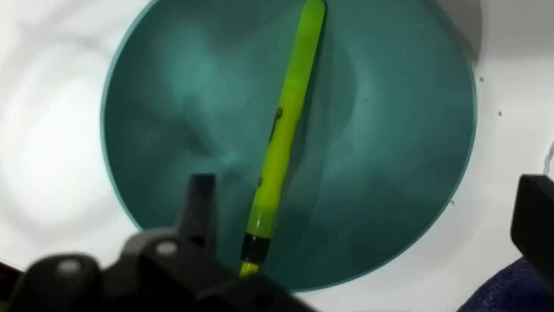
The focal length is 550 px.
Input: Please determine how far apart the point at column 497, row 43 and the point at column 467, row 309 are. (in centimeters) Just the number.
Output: 18.1
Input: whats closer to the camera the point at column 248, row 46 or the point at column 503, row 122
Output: point at column 248, row 46
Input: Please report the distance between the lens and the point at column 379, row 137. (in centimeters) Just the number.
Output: 30.7
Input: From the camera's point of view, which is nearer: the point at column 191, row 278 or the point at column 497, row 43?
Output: point at column 191, row 278
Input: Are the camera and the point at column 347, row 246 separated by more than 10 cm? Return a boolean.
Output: True
